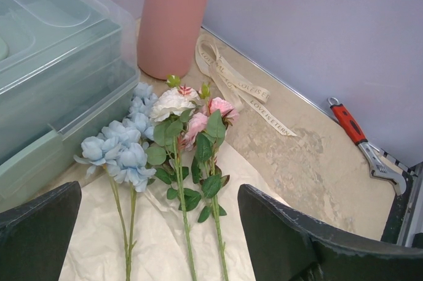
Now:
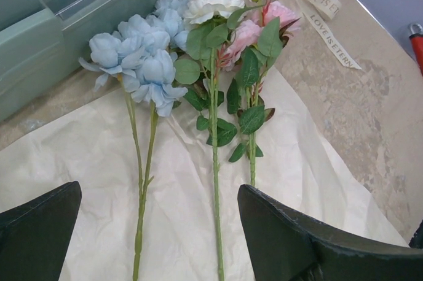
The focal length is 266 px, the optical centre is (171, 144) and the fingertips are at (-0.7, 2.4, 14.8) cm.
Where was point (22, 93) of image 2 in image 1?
[31, 186]
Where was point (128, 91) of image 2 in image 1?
[111, 175]
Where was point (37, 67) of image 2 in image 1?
[45, 167]
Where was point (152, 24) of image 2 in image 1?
[126, 125]
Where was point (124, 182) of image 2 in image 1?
[113, 248]
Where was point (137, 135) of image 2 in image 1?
[121, 209]
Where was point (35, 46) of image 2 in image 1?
[45, 154]
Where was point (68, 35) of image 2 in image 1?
[66, 143]
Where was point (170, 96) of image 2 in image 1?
[144, 176]
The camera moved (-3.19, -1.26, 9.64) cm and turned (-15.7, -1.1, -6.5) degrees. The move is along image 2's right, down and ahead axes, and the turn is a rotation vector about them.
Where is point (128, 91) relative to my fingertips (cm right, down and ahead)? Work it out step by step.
Match in image 1: (111, 175)
Lens distortion: small
Without the rotation = (111, 175) rotated by (15.7, 1.1, 6.5) degrees = (117, 95)
Parallax in x = 117 - 128 = -11 px
Pixels from centre = 117 - 171 = -54 px
Depth = (focal length × move right - pixels from centre × move ahead) / parallax = (266 × (-3.19) - (-54) × 9.64) / (-11) = (-848.54 - (-520.56)) / (-11) = -327.98 / (-11) = 29.8 cm
Right of the camera = (x - centre x) × depth / focal length = (128 - 171) × 29.8 / 266 = -4.8 cm
Down from the camera = (y - centre y) × depth / focal length = (91 - 144) × 29.8 / 266 = -5.9 cm
From the fingertips = (right, down, depth) - fingertips = (-4.8, -5.9, 29.8) - (-0.7, 2.4, 14.8) = (-4.1, -8.3, 15.0) cm
Between the fingers? no
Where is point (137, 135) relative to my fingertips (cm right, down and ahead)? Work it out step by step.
Match in image 1: (121, 209)
Lens distortion: small, but the shift is too small to rely on once the turn is undone
Estimated depth ≈ 31.0 cm
Right of the camera = (x - centre x) × depth / focal length = (137 - 171) × 31.0 / 266 = -4.0 cm
Down from the camera = (y - centre y) × depth / focal length = (135 - 144) × 31.0 / 266 = -1.0 cm
From the fingertips = (right, down, depth) - fingertips = (-4.0, -1.0, 31.0) - (-0.7, 2.4, 14.8) = (-3.3, -3.4, 16.2) cm
Between the fingers? no
